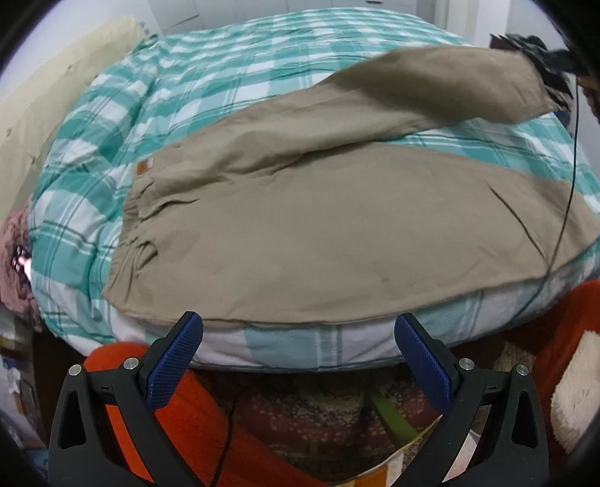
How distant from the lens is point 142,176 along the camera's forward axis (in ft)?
1.081

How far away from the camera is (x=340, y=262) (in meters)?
0.228

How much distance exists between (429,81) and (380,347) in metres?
0.395

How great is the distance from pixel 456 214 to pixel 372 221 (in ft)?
0.356

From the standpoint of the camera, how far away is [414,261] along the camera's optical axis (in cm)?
21.0

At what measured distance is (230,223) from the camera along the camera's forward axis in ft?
0.907

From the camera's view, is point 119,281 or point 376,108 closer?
point 119,281

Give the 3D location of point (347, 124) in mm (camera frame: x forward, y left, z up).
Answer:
(305, -75, 185)

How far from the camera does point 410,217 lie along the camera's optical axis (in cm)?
23.9

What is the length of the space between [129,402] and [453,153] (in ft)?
1.385

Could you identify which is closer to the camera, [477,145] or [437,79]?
[437,79]

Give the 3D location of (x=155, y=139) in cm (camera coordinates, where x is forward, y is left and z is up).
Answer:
(43.7, 34.3, 26.2)

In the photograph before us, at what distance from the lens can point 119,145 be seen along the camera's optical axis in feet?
1.406

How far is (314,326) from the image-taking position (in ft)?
0.694

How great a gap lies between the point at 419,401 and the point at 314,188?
0.668 m

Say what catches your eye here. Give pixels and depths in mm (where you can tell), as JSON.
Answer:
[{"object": "pink cloth", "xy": [11, 278]}, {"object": "thin black cable", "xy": [573, 168]}, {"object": "patterned rug", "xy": [300, 412], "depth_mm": 546}, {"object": "teal-and-white checked bed cover", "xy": [188, 86], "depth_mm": 509}]

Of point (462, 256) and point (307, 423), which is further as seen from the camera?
point (307, 423)

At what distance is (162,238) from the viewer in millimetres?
259
